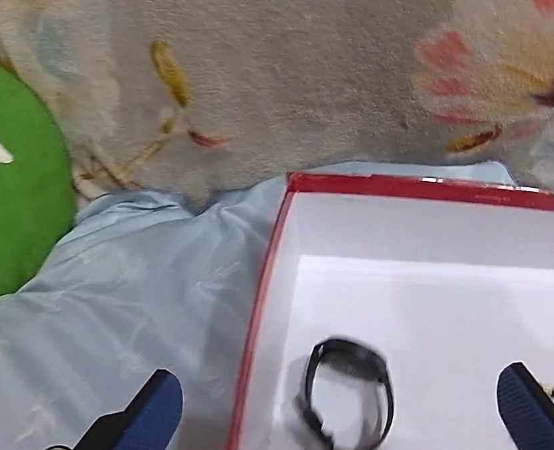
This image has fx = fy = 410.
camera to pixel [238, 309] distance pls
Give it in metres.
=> 0.330 m.
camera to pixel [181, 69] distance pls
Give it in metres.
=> 0.349 m.
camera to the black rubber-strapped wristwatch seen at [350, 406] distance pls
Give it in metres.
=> 0.257 m.
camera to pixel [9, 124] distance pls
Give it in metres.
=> 0.375 m.
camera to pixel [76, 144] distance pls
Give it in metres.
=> 0.437 m.
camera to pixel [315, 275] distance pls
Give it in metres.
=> 0.353 m.
